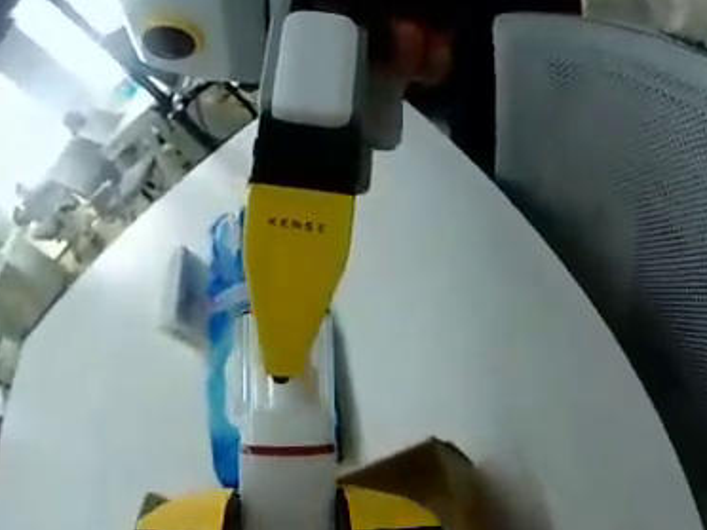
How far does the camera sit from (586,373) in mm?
228

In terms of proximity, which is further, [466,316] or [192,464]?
[192,464]

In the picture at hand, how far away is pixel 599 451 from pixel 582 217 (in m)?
0.18

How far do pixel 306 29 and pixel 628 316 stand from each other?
0.30 meters

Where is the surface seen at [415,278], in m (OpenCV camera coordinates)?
(0.053, 0.011, 0.343)

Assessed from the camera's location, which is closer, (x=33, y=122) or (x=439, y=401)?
(x=439, y=401)

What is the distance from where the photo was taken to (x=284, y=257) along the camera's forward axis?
9.5cm

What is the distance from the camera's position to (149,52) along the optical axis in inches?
5.43

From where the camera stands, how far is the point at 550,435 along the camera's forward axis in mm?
217

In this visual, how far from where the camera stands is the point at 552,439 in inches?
8.47

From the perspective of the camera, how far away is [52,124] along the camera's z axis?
3.58m

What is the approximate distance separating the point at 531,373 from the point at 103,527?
19.36 inches

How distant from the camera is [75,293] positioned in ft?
2.64

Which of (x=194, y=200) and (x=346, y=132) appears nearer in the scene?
(x=346, y=132)

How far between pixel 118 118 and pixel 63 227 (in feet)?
4.12

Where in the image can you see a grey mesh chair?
[702,280]

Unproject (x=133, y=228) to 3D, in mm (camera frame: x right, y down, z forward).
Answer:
(-474, -90, 783)

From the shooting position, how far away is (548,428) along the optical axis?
8.68 inches
